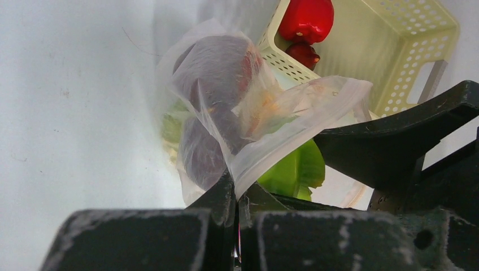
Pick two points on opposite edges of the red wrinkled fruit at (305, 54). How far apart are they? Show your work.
Physical size ≈ 4.4 cm
Edges: (292, 45), (316, 62)
Size in pixels = √((316 - 292)² + (62 - 45)²) = 29 px
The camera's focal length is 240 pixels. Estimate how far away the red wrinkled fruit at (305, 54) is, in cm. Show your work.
Distance from the camera = focal length × physical size / size in pixels = 240 × 4.4 / 29 = 36.4 cm
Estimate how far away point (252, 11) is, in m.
0.363
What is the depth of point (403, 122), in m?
0.146
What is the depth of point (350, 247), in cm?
3.1
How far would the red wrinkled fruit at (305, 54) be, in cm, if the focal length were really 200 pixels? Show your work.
Distance from the camera = focal length × physical size / size in pixels = 200 × 4.4 / 29 = 30.3 cm
